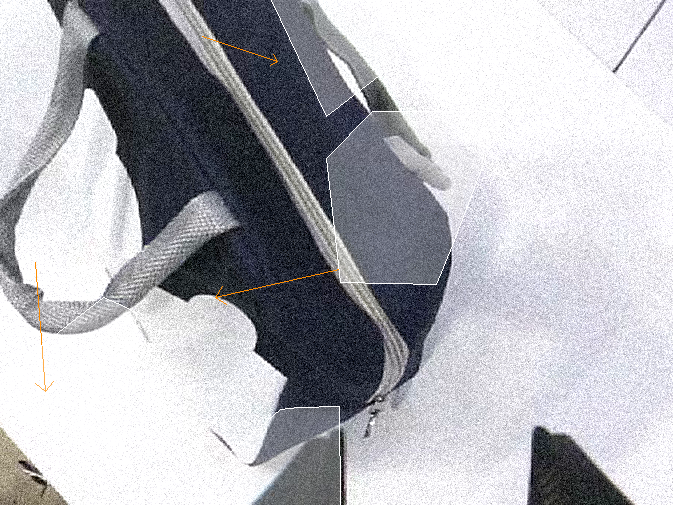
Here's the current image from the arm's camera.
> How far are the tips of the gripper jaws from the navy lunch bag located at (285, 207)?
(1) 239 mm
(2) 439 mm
1
